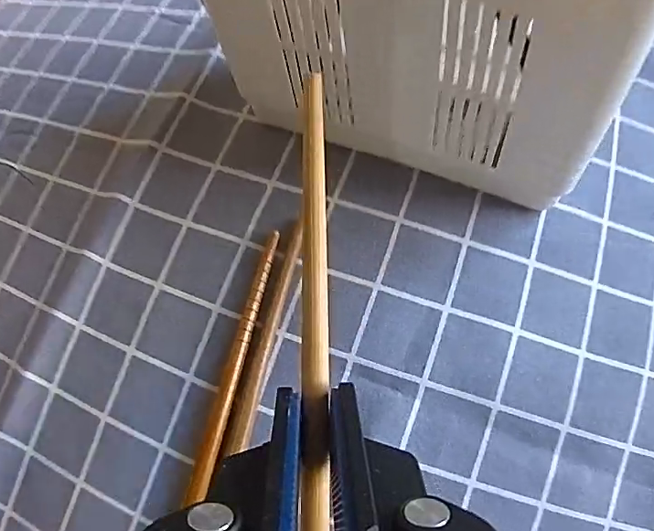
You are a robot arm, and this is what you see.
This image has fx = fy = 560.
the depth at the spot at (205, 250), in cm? 21.6 centimetres.
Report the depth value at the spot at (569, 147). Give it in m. 0.162 metres.
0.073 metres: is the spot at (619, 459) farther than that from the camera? Yes.
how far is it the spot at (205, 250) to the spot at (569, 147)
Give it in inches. 5.4 inches.
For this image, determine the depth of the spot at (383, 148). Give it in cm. 21.2 centimetres.
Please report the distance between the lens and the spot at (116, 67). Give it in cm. 26.1 centimetres.
